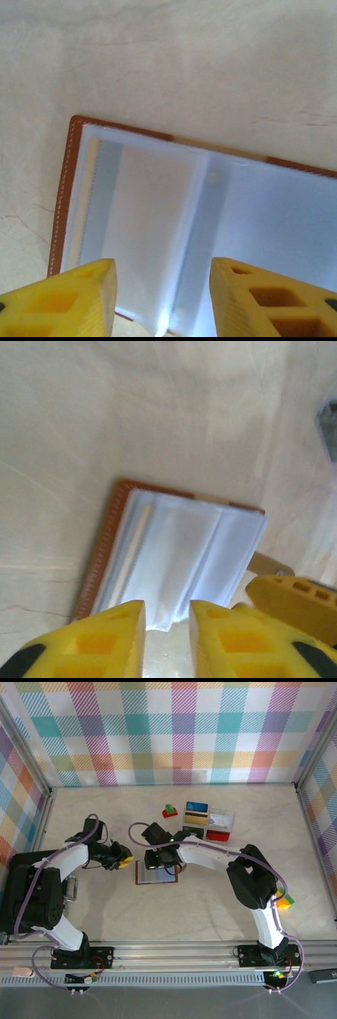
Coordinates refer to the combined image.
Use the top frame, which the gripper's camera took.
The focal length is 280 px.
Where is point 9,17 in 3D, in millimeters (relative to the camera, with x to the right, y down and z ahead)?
(-92, -87, 156)

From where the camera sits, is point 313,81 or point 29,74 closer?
point 313,81

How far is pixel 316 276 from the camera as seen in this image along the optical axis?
119mm

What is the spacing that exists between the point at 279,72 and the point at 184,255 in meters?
0.095

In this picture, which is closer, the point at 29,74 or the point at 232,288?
the point at 232,288

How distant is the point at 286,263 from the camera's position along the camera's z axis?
122 millimetres

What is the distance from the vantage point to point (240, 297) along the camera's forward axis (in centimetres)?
6.5

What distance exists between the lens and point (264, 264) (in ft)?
0.409

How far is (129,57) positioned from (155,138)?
43 millimetres

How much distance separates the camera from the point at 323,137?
122 mm

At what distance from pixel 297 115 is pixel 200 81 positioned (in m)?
0.047

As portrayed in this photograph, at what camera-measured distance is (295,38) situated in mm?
121

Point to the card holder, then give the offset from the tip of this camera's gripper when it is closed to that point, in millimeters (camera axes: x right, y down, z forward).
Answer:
(252, 225), offset (40, -10, 32)

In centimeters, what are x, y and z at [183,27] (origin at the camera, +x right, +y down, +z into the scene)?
(0.7, -6.7, 13.2)

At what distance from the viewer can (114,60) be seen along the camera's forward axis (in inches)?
5.60

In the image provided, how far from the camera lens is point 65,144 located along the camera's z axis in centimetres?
15.4

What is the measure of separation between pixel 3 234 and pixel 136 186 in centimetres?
10.0

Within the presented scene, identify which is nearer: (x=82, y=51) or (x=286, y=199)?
(x=286, y=199)
